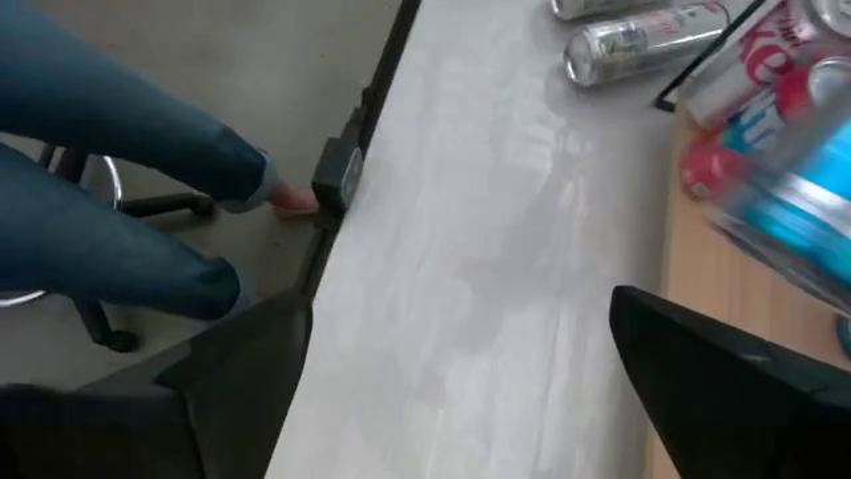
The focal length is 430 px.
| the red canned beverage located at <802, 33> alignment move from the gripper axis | Right 24.7cm, up 8.5cm. |
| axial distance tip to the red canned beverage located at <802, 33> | 22.5cm. |
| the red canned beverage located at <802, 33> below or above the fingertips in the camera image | Above. |
